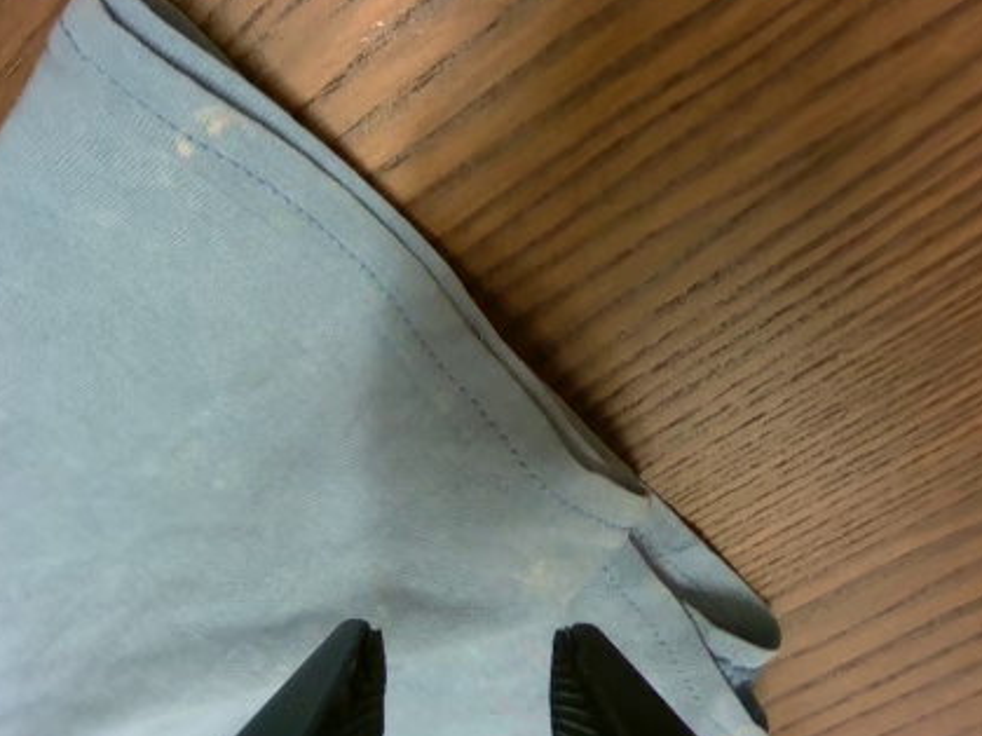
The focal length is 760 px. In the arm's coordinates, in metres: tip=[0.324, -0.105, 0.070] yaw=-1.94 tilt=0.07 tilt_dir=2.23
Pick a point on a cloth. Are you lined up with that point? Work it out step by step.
Cloth: pixel (176, 434)
Where the gripper would land: (479, 375)
Offset right in the picture ≈ -0.069 m
Offset up in the picture ≈ -0.017 m
Picture right, in the arm's axes = (cos(yaw), sin(yaw)) = (cos(-1.94), sin(-1.94)) = (-0.361, -0.933)
Picture up, in the arm's axes = (-sin(yaw), cos(yaw)) = (0.933, -0.361)
Move = offset right × picture right + offset up × picture up = -0.069 × (-0.361, -0.933) + (-0.017) × (0.933, -0.361) = (0.009, 0.071) m
Target = tip + move = (0.324, -0.105) + (0.009, 0.071) = (0.333, -0.034) m
Length of the move = √(0.009² + 0.071²) = 0.072 m
Lined up (within 0.02 m)? 0.072 ≥ 0.02, so no
